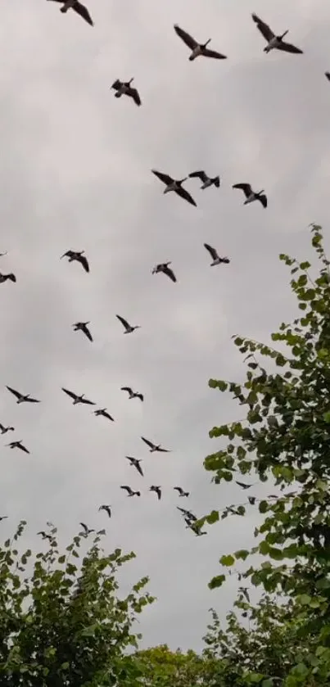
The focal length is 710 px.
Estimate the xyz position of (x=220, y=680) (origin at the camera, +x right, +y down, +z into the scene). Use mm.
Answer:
(1261, 7641, 16016)

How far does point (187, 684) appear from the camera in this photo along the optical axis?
24.6 metres

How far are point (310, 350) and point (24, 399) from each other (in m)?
18.2

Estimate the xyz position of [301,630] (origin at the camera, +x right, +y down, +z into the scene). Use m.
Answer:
(1.46, 3.06, 7.54)

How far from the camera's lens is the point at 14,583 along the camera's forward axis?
17.0 metres

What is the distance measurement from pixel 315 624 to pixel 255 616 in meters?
10.7

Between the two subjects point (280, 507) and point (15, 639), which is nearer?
point (280, 507)

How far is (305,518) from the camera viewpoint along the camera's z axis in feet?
25.5

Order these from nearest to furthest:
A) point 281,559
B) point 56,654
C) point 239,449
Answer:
1. point 281,559
2. point 239,449
3. point 56,654

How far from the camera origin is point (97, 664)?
632 inches

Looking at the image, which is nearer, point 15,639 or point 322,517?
point 322,517

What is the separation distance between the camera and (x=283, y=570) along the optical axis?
7367mm

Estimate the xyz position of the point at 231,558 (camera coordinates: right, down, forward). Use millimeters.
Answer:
(691, 2234, 7363)

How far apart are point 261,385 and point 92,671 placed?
31.2 ft

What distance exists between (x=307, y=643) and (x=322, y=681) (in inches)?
99.0

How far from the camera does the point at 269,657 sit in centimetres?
1480

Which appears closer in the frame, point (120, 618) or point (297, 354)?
point (297, 354)

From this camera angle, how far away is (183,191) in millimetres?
20094

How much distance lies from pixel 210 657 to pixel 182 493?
28.8 ft

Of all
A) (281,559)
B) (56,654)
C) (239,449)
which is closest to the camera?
(281,559)

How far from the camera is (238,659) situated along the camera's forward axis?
16.2m

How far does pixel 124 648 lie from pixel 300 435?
10110 mm

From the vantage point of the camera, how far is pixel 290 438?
916cm
